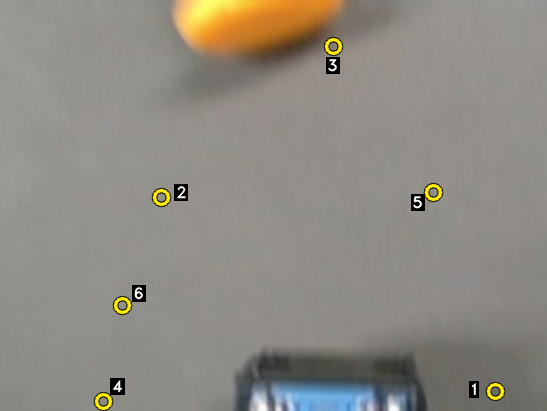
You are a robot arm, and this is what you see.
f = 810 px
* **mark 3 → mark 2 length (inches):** 2.2
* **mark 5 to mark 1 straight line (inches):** 2.0
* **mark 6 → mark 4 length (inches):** 1.0
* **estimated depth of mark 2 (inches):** 8.0
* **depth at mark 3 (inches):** 7.7
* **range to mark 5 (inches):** 7.6
